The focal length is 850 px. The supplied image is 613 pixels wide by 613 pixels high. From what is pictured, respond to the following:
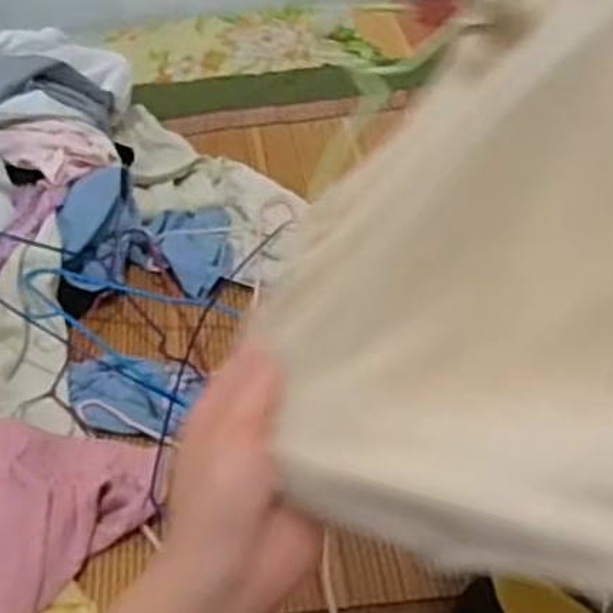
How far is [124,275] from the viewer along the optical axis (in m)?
0.914

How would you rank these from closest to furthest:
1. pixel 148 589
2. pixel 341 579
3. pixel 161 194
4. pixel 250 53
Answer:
pixel 148 589 → pixel 341 579 → pixel 161 194 → pixel 250 53

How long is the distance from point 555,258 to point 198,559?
0.203 meters

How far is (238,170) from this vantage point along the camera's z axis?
1.039 meters

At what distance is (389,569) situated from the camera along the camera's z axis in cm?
65.4

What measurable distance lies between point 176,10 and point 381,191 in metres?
1.180

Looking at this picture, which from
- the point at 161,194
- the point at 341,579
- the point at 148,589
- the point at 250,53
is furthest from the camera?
the point at 250,53

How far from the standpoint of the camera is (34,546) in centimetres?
63.0

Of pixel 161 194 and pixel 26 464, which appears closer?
pixel 26 464

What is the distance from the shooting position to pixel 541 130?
388 millimetres

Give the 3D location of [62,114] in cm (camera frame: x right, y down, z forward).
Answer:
(-29.3, -22.9, 99.7)

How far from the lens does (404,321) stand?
0.389m

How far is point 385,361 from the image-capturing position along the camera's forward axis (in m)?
0.382

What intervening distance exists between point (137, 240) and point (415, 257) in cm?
58.9

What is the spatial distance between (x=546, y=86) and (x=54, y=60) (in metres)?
0.791

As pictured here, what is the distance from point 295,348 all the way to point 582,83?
0.175m

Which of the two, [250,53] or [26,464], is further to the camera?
[250,53]

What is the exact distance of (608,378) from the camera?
0.380 meters

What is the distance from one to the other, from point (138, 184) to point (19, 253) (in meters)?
0.190

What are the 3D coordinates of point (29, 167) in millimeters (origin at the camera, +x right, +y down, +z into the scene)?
(-314, -157, 941)

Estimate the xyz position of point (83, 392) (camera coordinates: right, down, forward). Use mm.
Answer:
(-210, 81, 786)

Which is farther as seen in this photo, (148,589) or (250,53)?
(250,53)

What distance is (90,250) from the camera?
0.883 m
